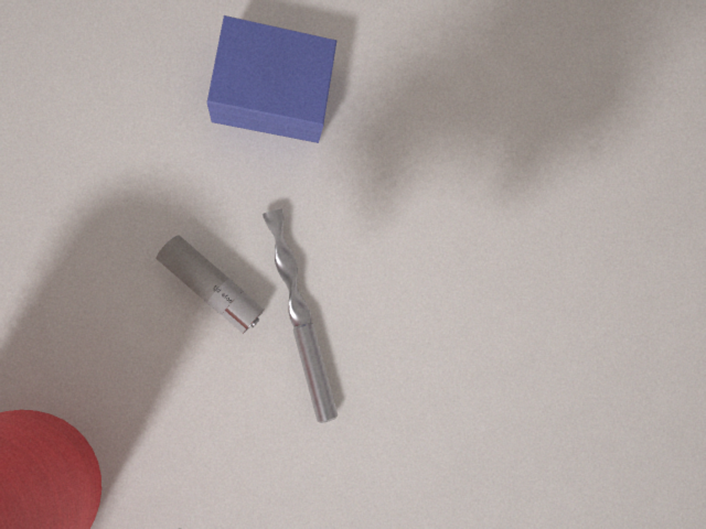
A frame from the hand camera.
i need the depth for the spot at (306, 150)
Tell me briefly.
Approximately 26.6 centimeters.
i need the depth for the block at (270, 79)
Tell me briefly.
Approximately 24.3 centimeters.
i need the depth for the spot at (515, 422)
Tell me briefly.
Approximately 26.5 centimeters.
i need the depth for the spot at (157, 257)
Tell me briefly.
Approximately 23.9 centimeters.
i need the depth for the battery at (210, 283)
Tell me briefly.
Approximately 23.7 centimeters.
